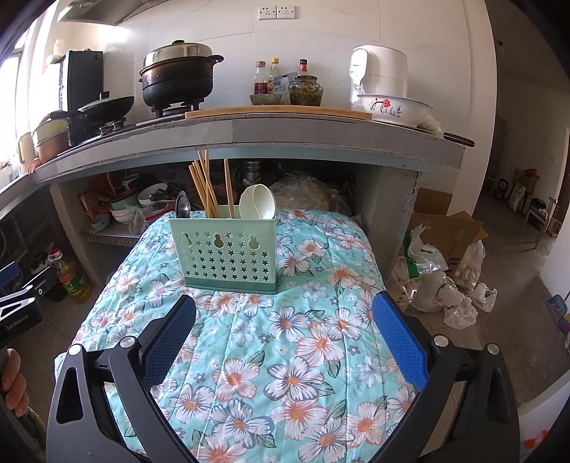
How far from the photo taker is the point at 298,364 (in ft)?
0.89

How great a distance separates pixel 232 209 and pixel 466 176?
55.63 inches

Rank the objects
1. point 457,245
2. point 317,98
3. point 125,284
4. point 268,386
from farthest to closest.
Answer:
point 457,245 → point 317,98 → point 125,284 → point 268,386

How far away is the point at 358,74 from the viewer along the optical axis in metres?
0.58

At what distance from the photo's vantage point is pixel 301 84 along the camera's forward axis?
0.66 meters

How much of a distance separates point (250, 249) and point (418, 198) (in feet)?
3.68

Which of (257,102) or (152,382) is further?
(257,102)

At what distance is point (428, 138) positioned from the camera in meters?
0.42

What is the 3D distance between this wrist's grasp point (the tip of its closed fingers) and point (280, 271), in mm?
304

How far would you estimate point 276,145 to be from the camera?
46.4 centimetres

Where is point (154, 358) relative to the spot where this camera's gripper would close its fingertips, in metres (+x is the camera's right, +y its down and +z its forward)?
(-0.051, 0.012, -0.064)

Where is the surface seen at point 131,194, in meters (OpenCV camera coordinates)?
(-0.672, -0.183, 0.794)

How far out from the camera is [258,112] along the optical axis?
0.43 meters

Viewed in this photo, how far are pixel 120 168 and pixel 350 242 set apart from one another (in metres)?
0.72

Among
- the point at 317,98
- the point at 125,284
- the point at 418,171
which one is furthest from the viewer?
the point at 317,98

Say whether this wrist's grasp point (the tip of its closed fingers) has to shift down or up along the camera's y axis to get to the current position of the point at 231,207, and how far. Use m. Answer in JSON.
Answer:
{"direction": "up", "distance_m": 0.087}

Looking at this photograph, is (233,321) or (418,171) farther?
(418,171)

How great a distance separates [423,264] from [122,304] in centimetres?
91.0

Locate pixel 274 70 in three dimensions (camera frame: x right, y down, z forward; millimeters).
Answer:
(-35, -717, 755)

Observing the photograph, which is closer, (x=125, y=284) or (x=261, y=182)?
(x=125, y=284)

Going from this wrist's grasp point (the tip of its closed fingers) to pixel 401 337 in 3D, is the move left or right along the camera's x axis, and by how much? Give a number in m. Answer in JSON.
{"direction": "right", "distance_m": 0.051}

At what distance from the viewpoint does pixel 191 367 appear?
259mm

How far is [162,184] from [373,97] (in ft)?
2.97

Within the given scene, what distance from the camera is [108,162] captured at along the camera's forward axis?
0.49 m

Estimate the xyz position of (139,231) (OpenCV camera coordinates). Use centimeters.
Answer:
(-59.2, -1.7, 76.6)

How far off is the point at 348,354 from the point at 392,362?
2.79 inches

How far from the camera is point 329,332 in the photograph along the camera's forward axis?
31.0cm
